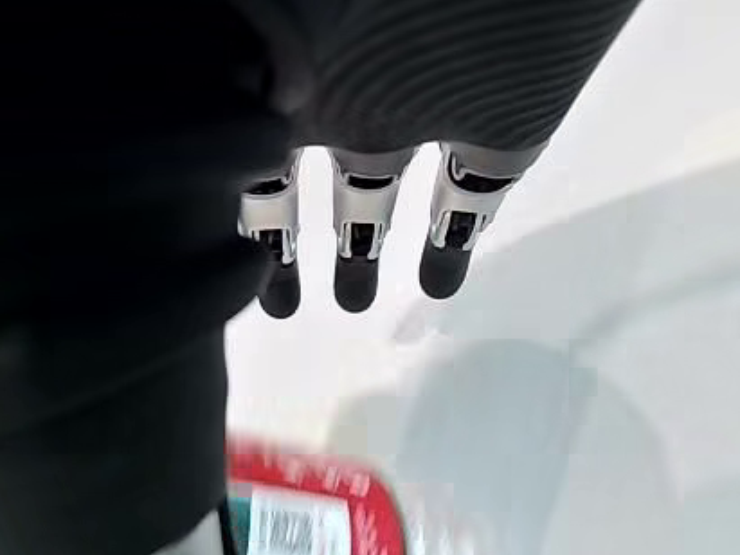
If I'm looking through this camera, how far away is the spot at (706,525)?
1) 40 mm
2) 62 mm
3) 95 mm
3
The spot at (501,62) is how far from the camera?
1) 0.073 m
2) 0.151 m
1
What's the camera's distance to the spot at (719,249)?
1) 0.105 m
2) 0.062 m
1
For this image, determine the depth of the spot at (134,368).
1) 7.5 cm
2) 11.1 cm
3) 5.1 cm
3
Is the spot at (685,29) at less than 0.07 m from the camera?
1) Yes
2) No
2
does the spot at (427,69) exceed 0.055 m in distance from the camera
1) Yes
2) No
1
